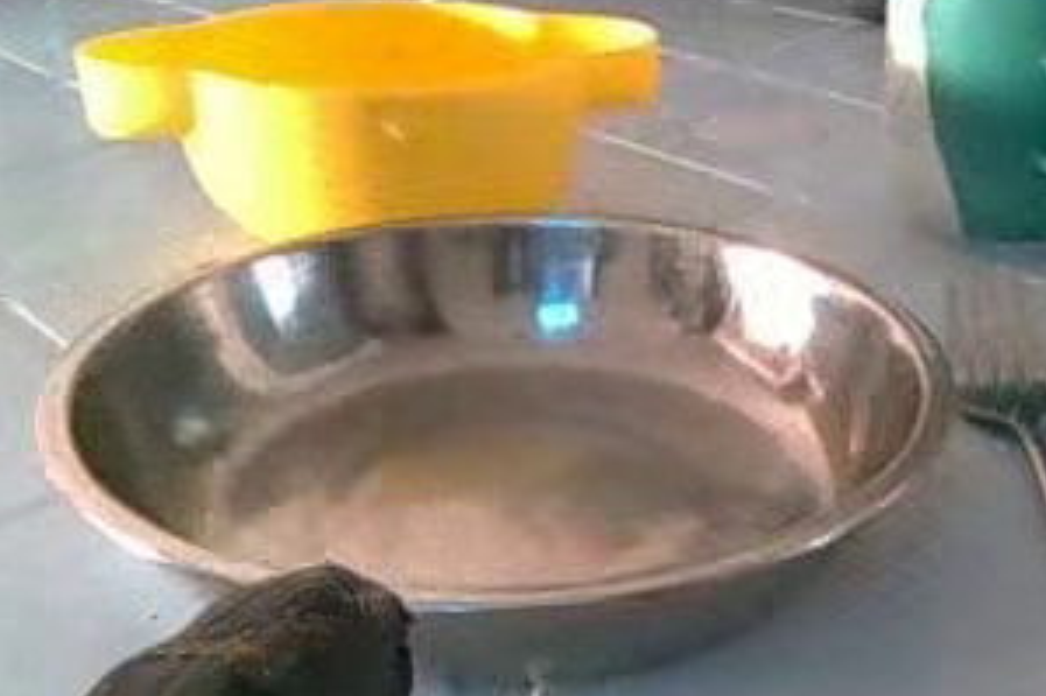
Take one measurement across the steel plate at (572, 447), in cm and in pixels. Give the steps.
Real span ~ 14.5 cm
Edge pixels: (43, 447), (932, 447)
Apparent span = 932 - 43 = 889 px
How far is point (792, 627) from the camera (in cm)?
24.3
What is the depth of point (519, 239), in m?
0.32
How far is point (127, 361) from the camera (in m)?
0.27
